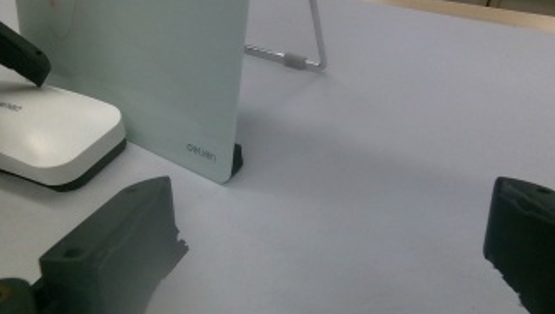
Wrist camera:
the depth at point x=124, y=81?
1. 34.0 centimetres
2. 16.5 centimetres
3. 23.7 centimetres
3.
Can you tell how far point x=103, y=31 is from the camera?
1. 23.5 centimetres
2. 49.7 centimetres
1.
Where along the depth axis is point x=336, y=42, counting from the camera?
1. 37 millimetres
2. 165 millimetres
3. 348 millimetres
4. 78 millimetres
3.
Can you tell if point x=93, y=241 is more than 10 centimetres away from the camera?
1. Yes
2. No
2.
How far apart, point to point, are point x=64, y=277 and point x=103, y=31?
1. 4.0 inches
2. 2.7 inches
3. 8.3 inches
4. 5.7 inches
3.
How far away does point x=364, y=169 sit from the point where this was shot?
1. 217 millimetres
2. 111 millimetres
1.
